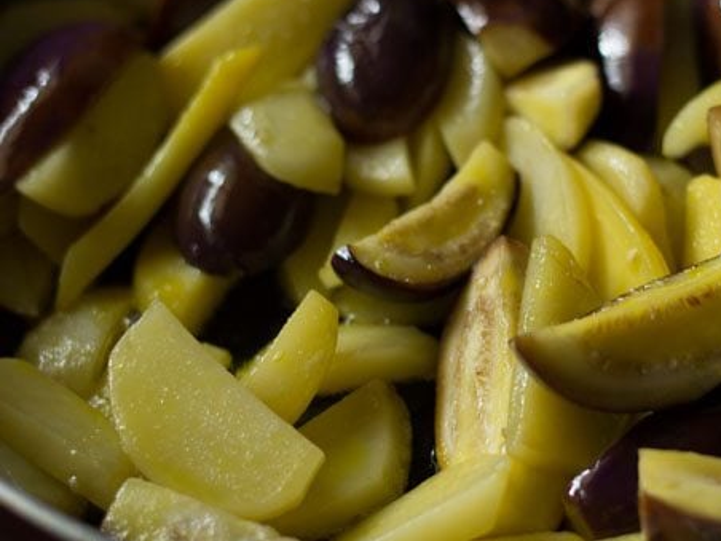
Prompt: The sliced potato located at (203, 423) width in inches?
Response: Approximately 0.9 inches.

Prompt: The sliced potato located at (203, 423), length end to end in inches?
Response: Approximately 1.7 inches.

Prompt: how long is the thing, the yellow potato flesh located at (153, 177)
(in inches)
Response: Approximately 2.6 inches.

